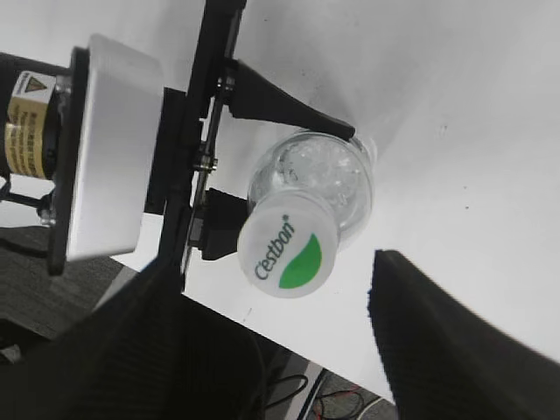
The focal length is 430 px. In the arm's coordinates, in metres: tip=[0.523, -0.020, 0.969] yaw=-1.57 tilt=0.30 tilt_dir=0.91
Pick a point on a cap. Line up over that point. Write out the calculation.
Cap: pixel (288, 244)
Going straight down, the gripper lands at: (288, 262)
Offset right in the image ≈ 0.000 m
Offset up in the image ≈ 0.005 m
Image right, in the arm's axes = (cos(yaw), sin(yaw)) = (cos(-1.57), sin(-1.57)) = (0.001, -1.000)
Image up, in the arm's axes = (-sin(yaw), cos(yaw)) = (1.000, 0.001)
Move = offset right × image right + offset up × image up = 0.000 × (0.001, -1.000) + 0.005 × (1.000, 0.001) = (0.005, 0.000) m
Target = tip + move = (0.523, -0.020) + (0.005, 0.000) = (0.528, -0.020) m
Length of the move = √(0.005² + 0.000²) = 0.005 m
Lined up before the move (within 0.02 m)? 0.005 < 0.02, so yes
